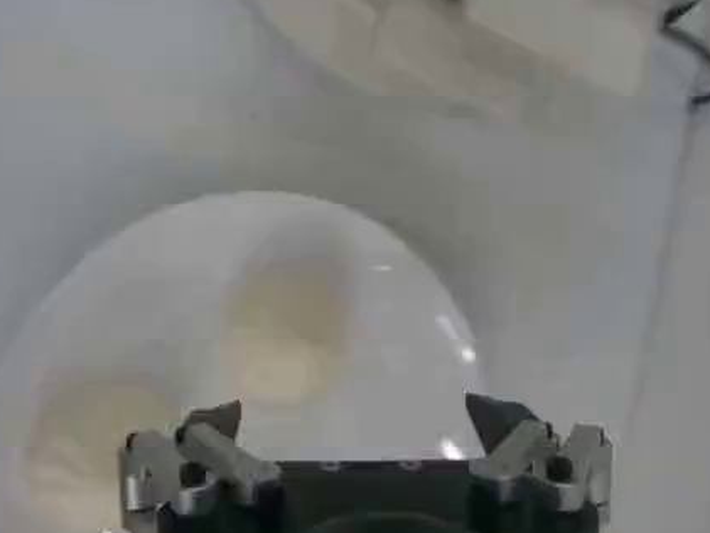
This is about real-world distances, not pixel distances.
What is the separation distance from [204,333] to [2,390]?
11.0cm

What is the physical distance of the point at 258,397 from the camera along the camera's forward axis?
34.5 centimetres

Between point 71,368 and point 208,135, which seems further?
point 208,135

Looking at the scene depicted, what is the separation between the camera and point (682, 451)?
1.370ft

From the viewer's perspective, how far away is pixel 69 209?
31.3 centimetres

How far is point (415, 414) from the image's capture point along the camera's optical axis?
0.38 m

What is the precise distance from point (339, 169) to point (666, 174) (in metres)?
0.28

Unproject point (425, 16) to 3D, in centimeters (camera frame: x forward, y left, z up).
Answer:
(23.4, -2.9, 10.3)

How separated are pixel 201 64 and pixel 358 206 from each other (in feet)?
0.43

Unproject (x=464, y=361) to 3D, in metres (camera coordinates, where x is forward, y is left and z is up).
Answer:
(0.381, -0.074, -0.065)

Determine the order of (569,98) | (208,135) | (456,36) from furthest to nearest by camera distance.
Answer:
(569,98) → (208,135) → (456,36)

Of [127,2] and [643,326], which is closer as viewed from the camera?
[127,2]

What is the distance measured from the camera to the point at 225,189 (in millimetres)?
347

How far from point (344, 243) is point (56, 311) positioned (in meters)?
0.17

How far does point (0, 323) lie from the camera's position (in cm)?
29.7

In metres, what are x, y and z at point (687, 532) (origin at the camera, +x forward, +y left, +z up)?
(0.396, -0.235, -0.188)

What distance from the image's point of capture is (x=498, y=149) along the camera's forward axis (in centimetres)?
41.7

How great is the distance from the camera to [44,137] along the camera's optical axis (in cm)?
30.9

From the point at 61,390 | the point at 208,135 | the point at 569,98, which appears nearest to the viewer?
the point at 61,390

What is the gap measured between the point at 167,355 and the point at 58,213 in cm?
10.1

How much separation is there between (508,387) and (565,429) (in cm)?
6.4

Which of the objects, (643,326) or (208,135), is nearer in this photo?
(208,135)

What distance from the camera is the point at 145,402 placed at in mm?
319
